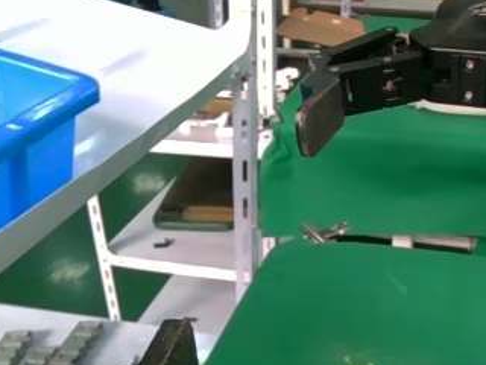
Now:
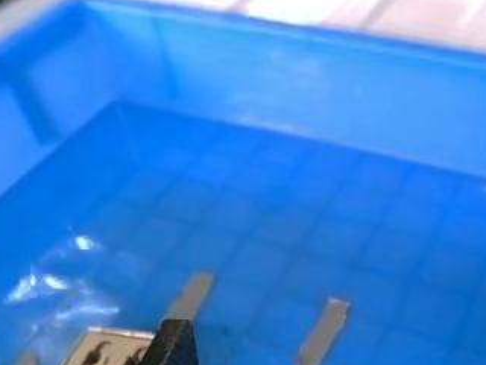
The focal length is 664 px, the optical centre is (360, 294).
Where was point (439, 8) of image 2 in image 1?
[43, 48]
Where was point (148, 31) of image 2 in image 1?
out of view
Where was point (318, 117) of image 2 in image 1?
out of view
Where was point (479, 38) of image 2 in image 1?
hidden
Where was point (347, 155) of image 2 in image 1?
out of view
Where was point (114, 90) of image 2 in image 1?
out of view
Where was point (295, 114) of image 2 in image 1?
out of view
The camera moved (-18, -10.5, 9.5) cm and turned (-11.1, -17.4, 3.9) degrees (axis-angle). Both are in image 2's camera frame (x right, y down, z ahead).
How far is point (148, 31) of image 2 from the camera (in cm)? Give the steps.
Same point in image 1: out of view, so can't triangulate
Depth by eye ~ 38.6 cm
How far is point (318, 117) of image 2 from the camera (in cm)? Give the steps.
Same point in image 1: out of view, so can't triangulate
Depth by eye ~ 38.5 cm
